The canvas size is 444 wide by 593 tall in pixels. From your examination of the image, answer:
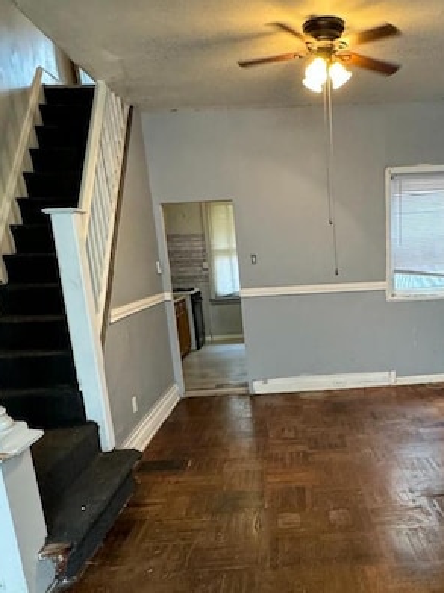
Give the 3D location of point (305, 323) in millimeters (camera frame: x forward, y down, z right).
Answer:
(4976, 307, 845)

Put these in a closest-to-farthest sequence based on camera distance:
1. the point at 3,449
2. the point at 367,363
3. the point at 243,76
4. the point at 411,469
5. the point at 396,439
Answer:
the point at 3,449 → the point at 411,469 → the point at 396,439 → the point at 243,76 → the point at 367,363

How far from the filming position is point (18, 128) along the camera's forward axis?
4.55 meters

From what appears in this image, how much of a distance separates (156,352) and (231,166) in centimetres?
183

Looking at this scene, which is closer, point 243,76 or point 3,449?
point 3,449

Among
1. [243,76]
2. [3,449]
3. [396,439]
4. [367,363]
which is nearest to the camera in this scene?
[3,449]

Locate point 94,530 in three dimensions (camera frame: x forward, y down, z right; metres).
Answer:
(2.36, 1.12, -0.60)

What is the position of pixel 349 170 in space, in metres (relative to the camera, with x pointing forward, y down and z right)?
(4.89, -1.10, 1.22)

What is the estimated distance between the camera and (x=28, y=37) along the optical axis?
499cm

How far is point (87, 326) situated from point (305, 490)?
5.13 feet

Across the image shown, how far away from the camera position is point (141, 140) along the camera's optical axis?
5.09 m

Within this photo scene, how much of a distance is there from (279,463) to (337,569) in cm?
124

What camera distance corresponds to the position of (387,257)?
16.1ft

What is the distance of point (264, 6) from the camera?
3000 mm

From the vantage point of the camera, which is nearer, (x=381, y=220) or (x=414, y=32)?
(x=414, y=32)

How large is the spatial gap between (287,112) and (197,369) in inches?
123

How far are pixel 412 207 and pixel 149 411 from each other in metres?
3.10

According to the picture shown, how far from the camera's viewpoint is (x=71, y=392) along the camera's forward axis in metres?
3.18

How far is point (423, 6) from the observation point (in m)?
2.95

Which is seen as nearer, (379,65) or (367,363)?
(379,65)

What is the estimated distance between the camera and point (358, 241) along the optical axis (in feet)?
16.2

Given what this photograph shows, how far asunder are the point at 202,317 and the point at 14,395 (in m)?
5.47

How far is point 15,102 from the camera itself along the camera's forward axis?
15.0ft
